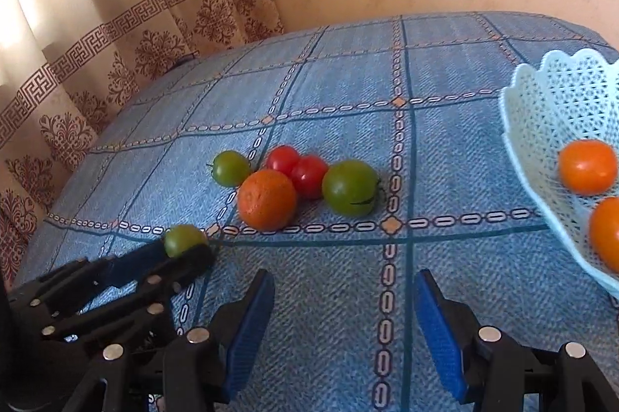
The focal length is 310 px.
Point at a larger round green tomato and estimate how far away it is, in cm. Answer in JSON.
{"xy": [351, 183], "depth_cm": 17.1}
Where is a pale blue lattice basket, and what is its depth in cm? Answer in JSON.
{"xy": [546, 104], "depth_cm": 16.5}
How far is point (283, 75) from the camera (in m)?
0.339
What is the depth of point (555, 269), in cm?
12.9
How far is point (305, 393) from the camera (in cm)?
12.6
